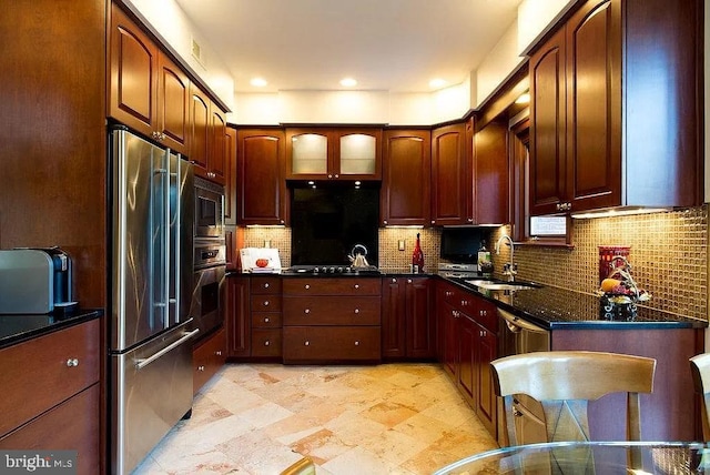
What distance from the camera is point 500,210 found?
355 centimetres

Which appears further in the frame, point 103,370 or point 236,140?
point 236,140

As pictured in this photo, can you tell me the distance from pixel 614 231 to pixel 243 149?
339cm

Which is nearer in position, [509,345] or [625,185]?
[625,185]

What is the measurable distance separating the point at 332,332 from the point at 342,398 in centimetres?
82

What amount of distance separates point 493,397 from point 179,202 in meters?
2.28

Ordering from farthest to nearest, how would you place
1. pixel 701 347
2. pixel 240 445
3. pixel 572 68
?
pixel 240 445 → pixel 572 68 → pixel 701 347

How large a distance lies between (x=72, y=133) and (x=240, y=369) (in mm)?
2616

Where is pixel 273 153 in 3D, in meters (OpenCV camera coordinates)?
(-0.87, -0.89, 4.09)

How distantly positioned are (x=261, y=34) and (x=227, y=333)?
8.86 feet

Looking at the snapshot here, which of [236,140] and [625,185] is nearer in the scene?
[625,185]

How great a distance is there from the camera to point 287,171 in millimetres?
4062

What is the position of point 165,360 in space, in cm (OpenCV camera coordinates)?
(-113, 73, 230)

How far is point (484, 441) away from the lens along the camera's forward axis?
2.38 meters

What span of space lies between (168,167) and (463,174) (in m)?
2.63

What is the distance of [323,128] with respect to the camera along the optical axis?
4078 mm

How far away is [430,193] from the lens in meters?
4.10

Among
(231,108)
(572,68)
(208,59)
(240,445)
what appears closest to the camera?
(572,68)

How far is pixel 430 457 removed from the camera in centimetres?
221

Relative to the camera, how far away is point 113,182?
187cm

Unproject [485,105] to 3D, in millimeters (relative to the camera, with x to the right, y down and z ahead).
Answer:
(1149, -1159, 3383)

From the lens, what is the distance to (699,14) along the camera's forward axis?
1.62 m

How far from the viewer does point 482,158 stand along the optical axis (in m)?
3.57
